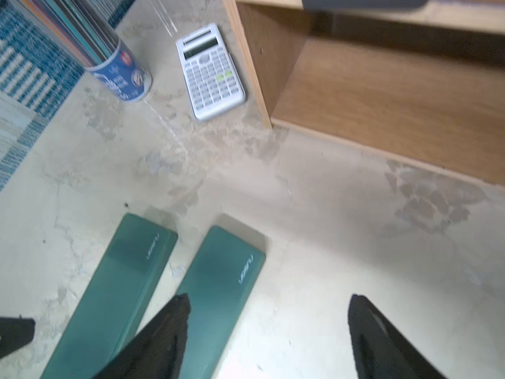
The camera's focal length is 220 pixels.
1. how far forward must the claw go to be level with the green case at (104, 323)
~8.9 cm.
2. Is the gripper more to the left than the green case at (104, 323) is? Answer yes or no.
No.
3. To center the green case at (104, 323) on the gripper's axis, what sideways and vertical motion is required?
Left: 18.1 cm; down: 14.6 cm.
